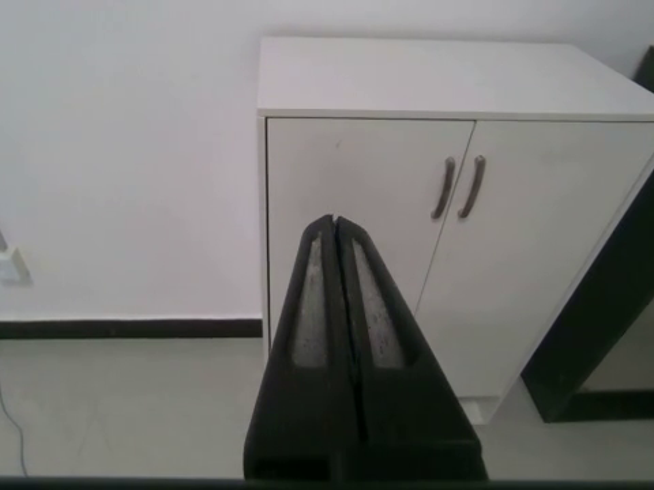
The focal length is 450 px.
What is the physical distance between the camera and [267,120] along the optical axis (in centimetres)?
56.3

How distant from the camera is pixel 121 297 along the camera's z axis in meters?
1.199

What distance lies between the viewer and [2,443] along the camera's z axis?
1061mm

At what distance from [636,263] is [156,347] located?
120.5 centimetres

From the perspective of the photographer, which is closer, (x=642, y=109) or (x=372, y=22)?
(x=642, y=109)

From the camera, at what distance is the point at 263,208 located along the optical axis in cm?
62.4

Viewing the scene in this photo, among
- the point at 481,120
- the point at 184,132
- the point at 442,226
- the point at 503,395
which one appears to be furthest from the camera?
the point at 503,395

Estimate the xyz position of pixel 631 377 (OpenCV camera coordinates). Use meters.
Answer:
(0.731, 0.321, 1.111)

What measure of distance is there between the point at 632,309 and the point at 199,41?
99.0 centimetres

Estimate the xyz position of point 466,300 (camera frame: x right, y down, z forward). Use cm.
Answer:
(26.2, 10.5, 86.1)

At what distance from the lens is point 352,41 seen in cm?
80.2

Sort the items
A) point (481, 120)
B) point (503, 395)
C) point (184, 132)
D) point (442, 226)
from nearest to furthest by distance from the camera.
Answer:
1. point (481, 120)
2. point (442, 226)
3. point (184, 132)
4. point (503, 395)

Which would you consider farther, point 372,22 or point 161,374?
point 161,374

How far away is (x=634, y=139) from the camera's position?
660mm

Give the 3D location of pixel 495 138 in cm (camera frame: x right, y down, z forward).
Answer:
(23.1, -14.8, 63.4)

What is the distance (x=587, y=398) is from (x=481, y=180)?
82.3 centimetres

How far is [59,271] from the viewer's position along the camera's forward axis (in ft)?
3.657

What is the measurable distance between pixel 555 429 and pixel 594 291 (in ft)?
1.460

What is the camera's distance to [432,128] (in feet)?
1.998

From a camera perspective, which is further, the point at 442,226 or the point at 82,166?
the point at 82,166

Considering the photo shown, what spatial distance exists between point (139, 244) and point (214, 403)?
1.558 feet

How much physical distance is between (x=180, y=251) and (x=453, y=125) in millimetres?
756

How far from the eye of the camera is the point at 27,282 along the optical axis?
112.9 centimetres
